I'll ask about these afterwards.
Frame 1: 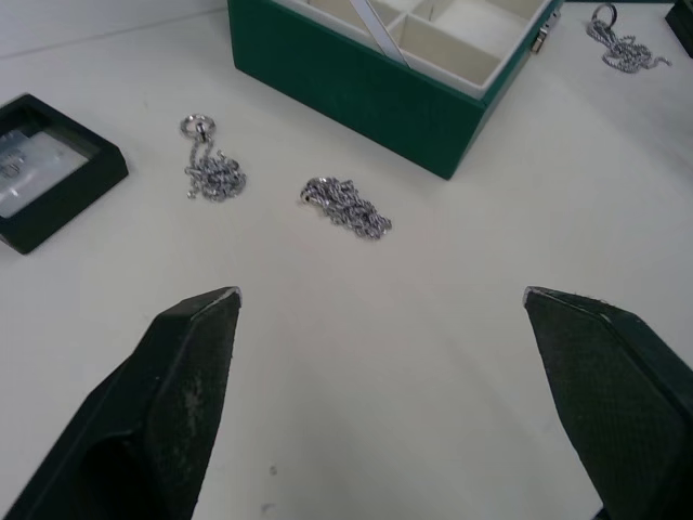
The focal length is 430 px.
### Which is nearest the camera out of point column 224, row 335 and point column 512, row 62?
Point column 224, row 335

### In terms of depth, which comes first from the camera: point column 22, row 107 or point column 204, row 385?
Point column 204, row 385

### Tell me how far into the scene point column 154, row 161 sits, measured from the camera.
24.3 cm

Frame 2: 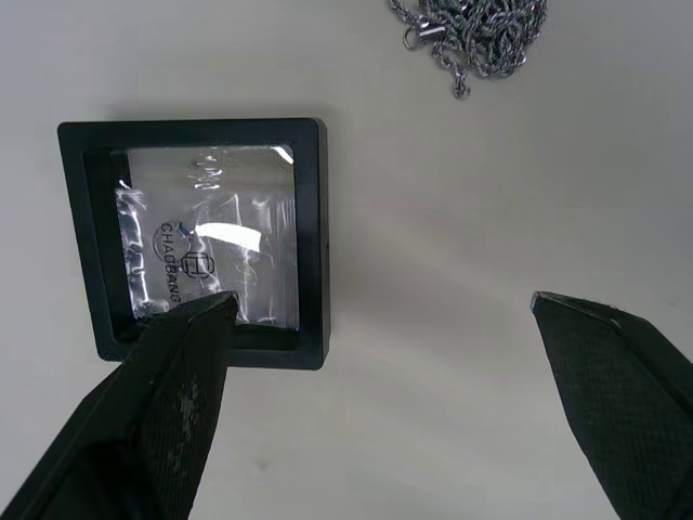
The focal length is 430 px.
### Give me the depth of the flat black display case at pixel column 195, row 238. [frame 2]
13.2 cm

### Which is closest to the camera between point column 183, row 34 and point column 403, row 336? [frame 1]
Point column 403, row 336

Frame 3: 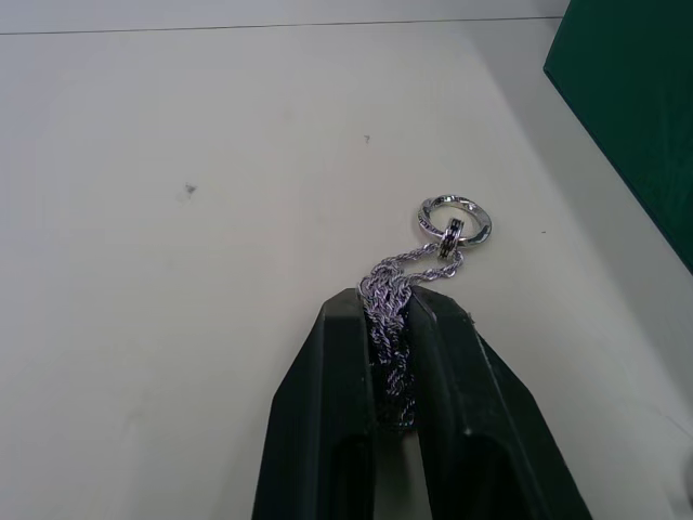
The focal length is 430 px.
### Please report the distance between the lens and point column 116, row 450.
8.2 cm

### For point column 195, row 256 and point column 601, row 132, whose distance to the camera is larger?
Point column 601, row 132

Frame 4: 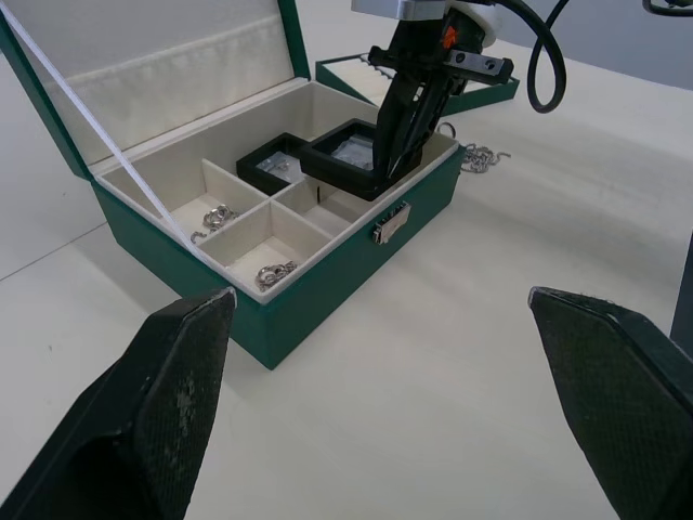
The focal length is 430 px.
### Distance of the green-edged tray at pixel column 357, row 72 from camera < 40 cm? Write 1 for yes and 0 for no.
0

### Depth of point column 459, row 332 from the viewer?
27.9 cm

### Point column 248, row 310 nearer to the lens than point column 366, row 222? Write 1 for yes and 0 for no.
1

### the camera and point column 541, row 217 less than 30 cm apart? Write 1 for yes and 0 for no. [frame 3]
1

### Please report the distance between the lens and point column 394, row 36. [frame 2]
11.5 cm

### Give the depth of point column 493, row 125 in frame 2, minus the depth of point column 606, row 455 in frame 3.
3.6 cm

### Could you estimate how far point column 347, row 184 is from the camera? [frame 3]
12.6 cm

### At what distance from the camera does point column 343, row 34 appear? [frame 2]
11.7 cm

